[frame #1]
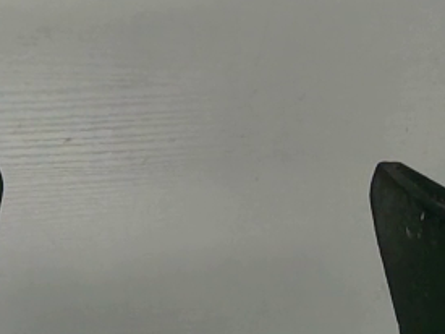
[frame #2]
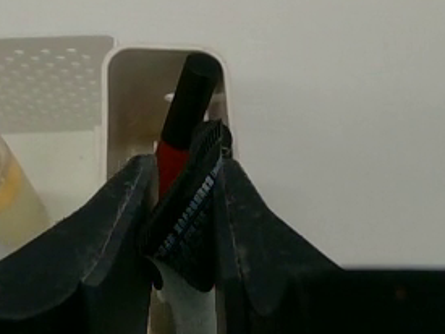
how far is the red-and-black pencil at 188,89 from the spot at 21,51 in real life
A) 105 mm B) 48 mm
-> A
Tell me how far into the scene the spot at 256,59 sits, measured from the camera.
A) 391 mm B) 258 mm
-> A
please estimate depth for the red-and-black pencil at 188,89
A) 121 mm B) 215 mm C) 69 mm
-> B
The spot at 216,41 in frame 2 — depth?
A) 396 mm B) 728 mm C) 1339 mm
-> A
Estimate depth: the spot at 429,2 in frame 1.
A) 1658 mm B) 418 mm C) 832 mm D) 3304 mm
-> B
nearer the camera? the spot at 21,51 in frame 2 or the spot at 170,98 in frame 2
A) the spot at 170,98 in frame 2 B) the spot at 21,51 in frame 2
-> A
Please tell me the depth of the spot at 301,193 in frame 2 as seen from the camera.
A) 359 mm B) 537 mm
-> A
